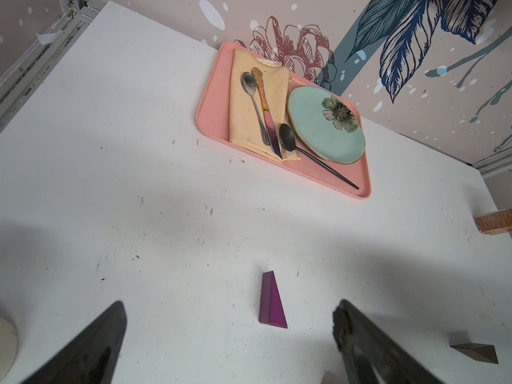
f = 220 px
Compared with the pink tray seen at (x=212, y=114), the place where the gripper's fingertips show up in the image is lower.
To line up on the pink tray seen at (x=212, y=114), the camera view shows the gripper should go up.
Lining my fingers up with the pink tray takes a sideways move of 3.1 centimetres to the left.
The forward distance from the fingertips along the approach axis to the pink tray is 34.9 centimetres.
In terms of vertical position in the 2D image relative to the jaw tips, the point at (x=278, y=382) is further down.
